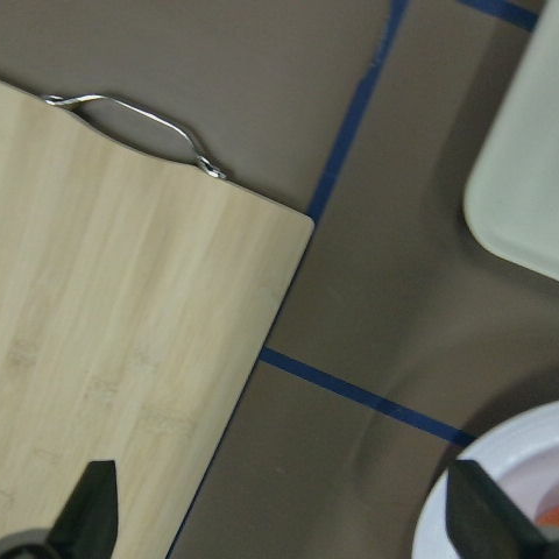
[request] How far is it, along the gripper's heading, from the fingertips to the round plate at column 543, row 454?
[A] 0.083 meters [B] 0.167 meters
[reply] B
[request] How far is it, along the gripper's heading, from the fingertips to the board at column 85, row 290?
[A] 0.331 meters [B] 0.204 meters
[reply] B
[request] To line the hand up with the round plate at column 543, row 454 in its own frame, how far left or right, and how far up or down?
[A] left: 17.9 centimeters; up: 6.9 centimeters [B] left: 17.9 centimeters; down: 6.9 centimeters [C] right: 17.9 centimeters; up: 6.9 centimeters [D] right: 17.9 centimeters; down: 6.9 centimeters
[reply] D
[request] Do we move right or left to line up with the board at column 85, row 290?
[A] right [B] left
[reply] B
